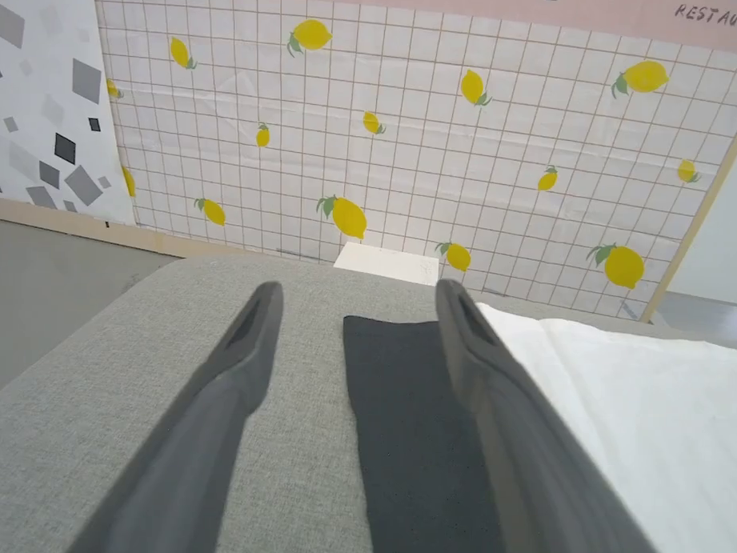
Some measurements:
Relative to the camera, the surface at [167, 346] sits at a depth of 28.8 centimetres.
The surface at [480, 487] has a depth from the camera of 21.3 centimetres.
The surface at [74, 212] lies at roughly 104.6 centimetres from the camera.
